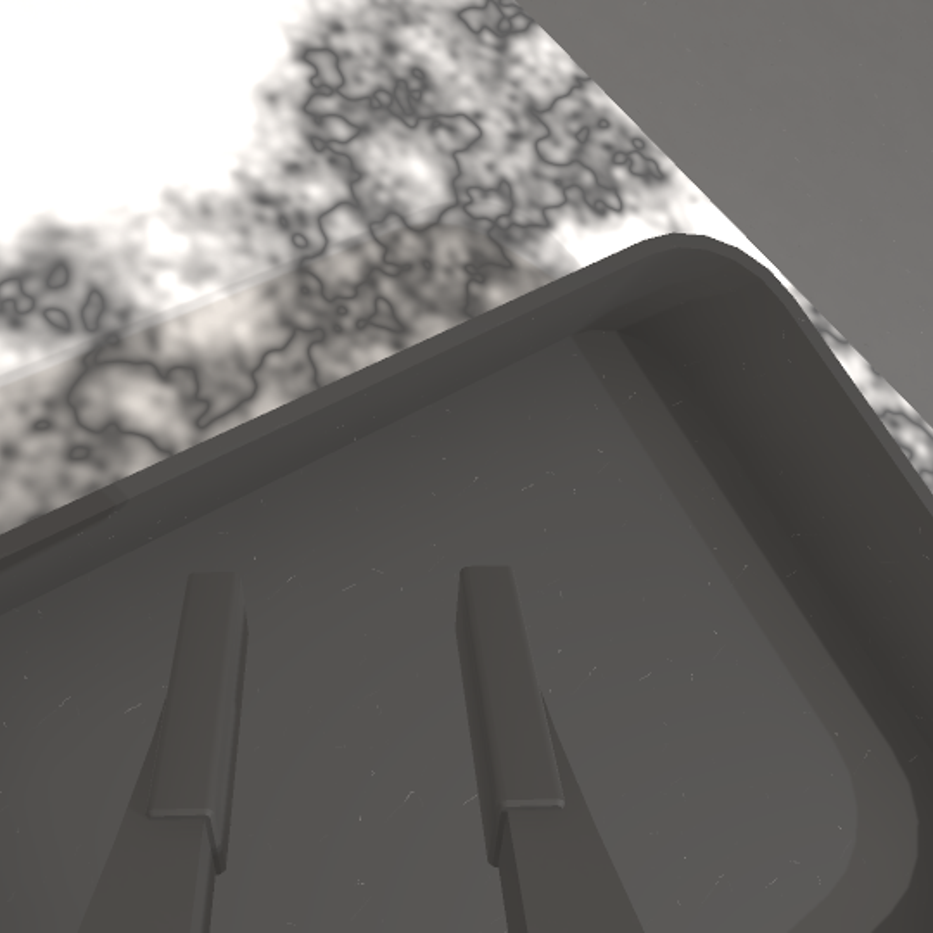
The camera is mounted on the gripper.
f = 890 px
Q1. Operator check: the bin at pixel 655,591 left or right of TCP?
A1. From what I can see, right.

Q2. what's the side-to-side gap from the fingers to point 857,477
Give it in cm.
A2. Should be 13.9 centimetres to the right.

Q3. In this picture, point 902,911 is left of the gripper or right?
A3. Right, judging by the image.

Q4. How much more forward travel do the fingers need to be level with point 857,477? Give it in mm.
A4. Close to 93 millimetres.

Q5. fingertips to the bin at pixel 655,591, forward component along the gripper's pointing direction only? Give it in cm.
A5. Something like 8.5 centimetres.

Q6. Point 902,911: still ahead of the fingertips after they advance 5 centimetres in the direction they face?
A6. No

